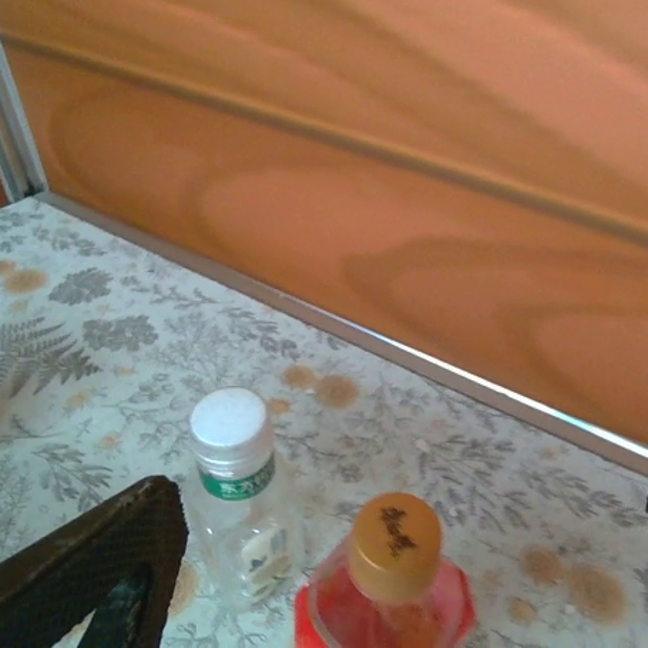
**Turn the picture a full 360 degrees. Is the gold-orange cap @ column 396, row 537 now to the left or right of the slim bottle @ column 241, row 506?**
Right

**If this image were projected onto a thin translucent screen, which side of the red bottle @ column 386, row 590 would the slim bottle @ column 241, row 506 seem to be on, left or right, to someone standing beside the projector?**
Left

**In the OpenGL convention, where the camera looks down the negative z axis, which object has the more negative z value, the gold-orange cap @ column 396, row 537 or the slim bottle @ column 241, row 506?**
The slim bottle

